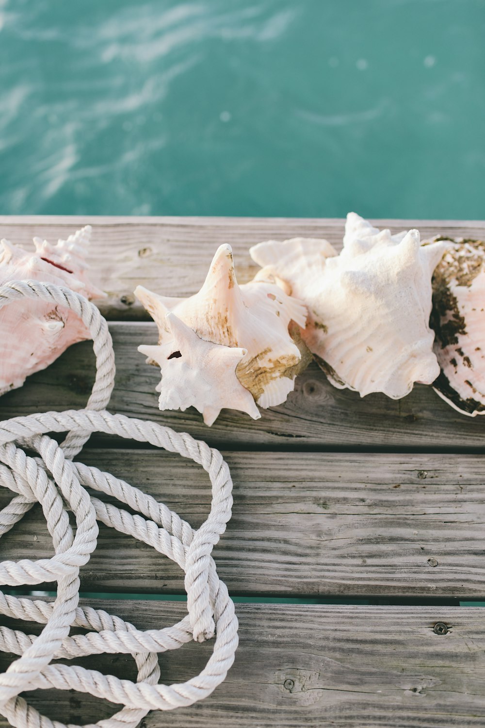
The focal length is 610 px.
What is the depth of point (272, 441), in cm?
65.9
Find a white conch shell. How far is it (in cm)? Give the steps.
Location: (363, 304)
Endpoints: (312, 239), (424, 383)
Size in pixels = sqrt((424 - 312)^2 + (383 - 239)^2) = 182 px
Physical size: about 18.0 cm
Distance from the camera = focal length * physical size / size in pixels = 610 * 18.0 / 182 = 60.3 cm
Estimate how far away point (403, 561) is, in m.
0.607
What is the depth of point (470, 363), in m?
0.619
